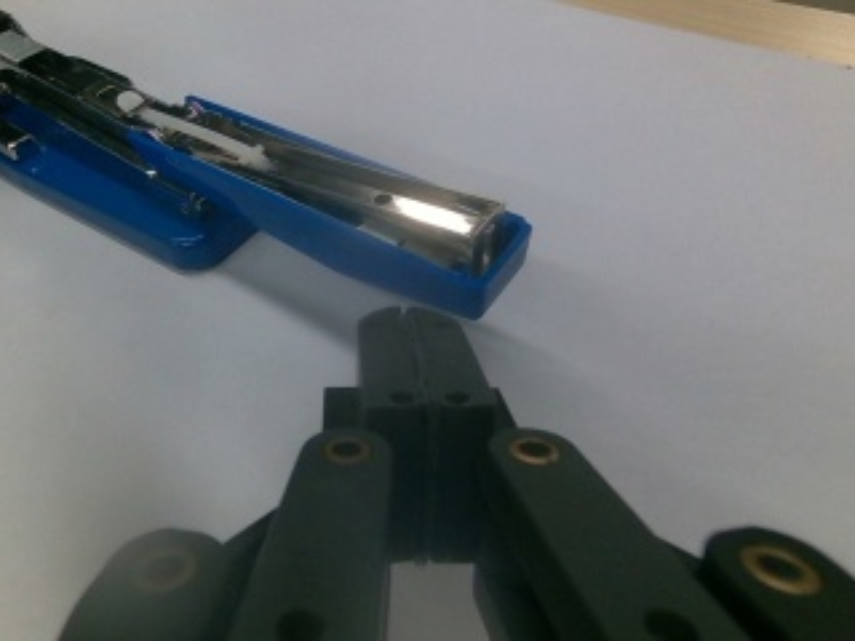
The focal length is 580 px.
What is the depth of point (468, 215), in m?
0.122
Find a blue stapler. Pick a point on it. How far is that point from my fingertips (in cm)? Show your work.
Where the fingertips would meet: pixel (398, 353), depth ≈ 11.2 cm
Blue stapler: pixel (185, 174), depth ≈ 16.1 cm
Forward = object depth − fingertip depth = 16.1 − 11.2 = 4.9 cm
Right of the fingertips ≈ -5.5 cm
Down from the fingertips ≈ -4.7 cm
Distance = √(forward² + right² + down²) = √(4.9² + (-5.5)² + (-4.7)²) = 8.7 cm
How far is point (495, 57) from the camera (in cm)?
24.0
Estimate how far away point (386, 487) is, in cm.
6.2
